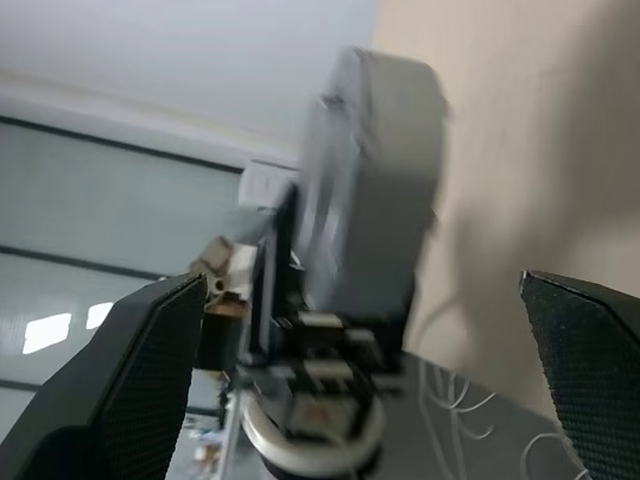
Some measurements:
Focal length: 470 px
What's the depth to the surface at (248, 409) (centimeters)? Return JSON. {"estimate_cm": 19.6}
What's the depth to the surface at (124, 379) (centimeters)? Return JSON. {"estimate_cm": 6.2}
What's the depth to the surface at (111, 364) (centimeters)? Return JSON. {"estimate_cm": 6.3}
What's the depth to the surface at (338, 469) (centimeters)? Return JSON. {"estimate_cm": 20.1}
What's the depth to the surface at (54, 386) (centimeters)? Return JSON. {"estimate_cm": 6.1}
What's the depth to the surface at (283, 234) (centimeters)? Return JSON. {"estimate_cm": 18.7}
